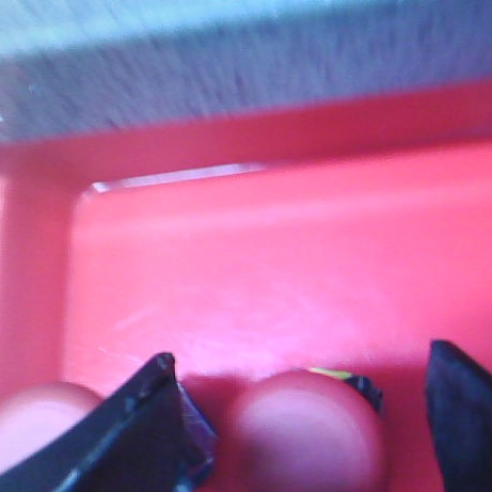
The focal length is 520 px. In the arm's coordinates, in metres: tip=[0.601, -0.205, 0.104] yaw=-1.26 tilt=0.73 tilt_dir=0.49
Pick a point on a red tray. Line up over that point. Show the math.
Red tray: at (369, 244)
Where the gripper would land: (309, 388)
Gap right in the picture: about 0.013 m
Gap up in the picture: about 0.058 m
Picture right, in the arm's axes = (cos(yaw), sin(yaw)) = (cos(-1.26), sin(-1.26)) = (0.306, -0.952)
Picture up, in the arm's axes = (-sin(yaw), cos(yaw)) = (0.952, 0.306)
Move = gap right * picture right + gap up * picture up = 0.013 * (0.306, -0.952) + 0.058 * (0.952, 0.306) = (0.059, 0.005) m
Target = tip + move = (0.601, -0.205) + (0.059, 0.005) = (0.660, -0.200) m
Distance to move = sqrt(0.059^2 + 0.005^2) = 0.059 m
Lined up already (within 0.02 m)? 0.059 >= 0.02, so no
